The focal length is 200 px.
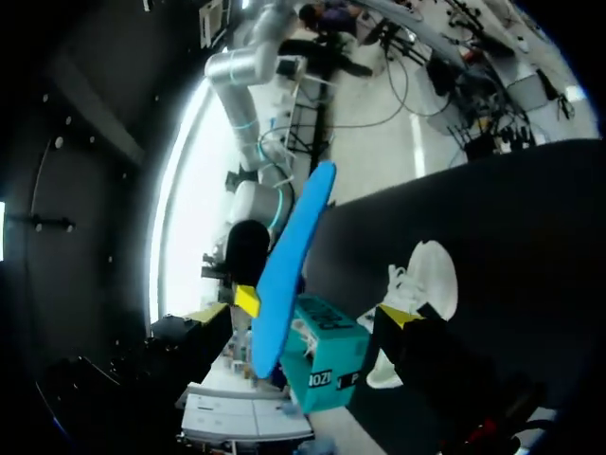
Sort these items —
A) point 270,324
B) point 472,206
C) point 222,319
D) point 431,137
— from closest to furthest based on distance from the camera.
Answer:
point 222,319 → point 270,324 → point 472,206 → point 431,137

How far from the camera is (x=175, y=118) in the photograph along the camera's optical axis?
8.806 ft

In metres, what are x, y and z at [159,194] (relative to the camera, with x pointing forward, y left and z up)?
(2.494, 2.245, 0.585)

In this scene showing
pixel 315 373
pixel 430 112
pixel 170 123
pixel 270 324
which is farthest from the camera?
pixel 170 123

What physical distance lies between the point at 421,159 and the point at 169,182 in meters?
3.282

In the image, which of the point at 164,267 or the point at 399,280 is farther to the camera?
the point at 164,267

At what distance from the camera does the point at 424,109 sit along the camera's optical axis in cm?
81.2

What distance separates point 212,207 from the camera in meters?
2.958

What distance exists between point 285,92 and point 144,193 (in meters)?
3.209

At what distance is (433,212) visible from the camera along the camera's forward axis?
1.156 feet

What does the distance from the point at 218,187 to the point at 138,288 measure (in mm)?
2221

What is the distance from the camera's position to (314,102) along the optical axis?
11.642 ft

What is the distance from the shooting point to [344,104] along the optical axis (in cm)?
268.4

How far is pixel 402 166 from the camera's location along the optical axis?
1.449 m

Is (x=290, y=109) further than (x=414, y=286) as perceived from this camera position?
Yes

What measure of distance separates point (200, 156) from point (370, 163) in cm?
269.6

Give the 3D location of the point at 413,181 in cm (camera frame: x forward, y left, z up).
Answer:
(42.1, -26.6, 12.3)

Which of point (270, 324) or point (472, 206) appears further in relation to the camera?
point (472, 206)

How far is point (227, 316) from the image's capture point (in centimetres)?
9.6

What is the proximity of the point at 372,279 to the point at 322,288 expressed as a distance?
349mm

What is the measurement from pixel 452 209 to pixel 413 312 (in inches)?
8.18

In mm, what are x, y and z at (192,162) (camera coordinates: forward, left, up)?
(2872, 1878, 1181)

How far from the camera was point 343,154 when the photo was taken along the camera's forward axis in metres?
2.561
